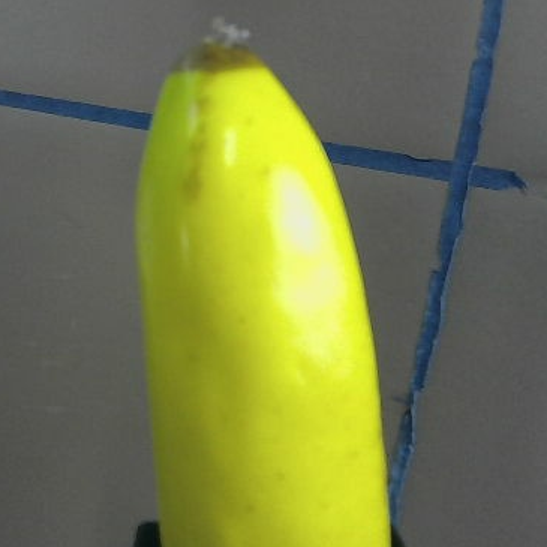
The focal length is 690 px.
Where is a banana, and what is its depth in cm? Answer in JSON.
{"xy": [266, 399], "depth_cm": 10.4}
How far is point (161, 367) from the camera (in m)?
0.112
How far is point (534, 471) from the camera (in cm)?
29.9
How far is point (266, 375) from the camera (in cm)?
10.4
